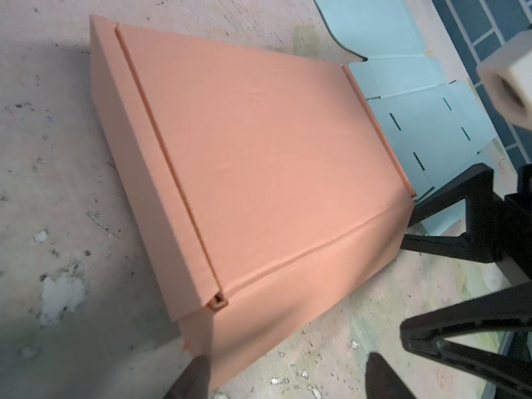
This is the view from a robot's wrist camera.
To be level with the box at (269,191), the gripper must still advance 1.9 in.
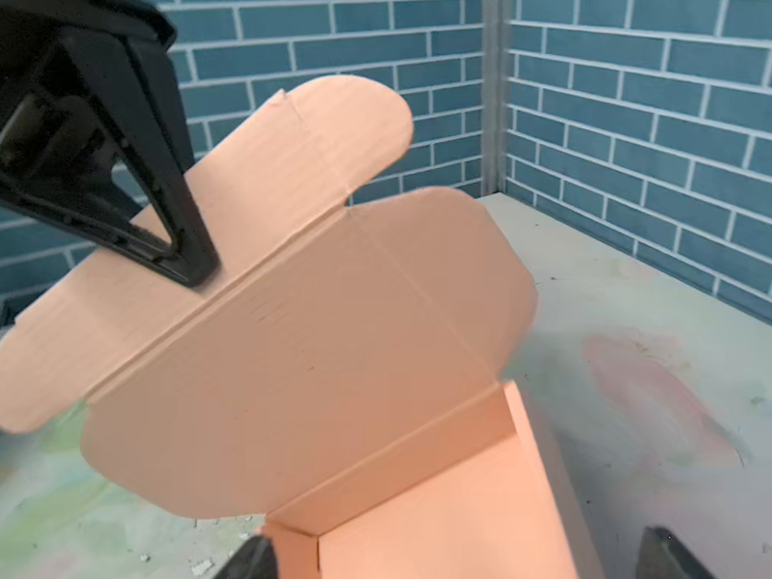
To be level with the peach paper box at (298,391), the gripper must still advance 4.2 in.
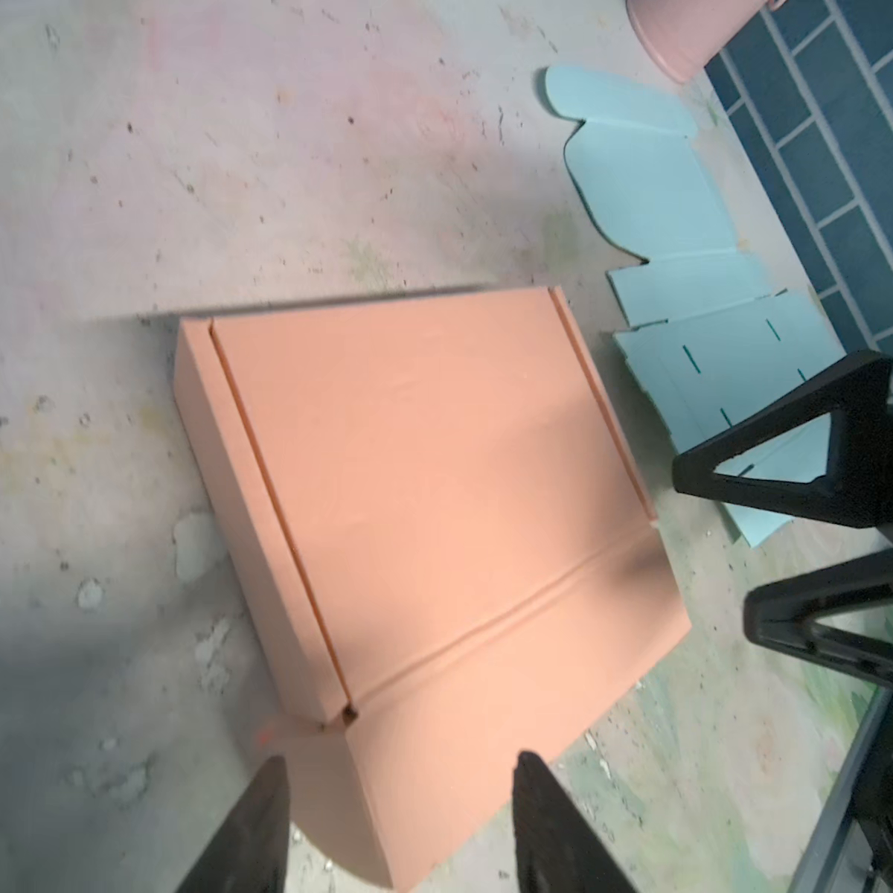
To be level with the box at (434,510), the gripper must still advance 2.6 in.
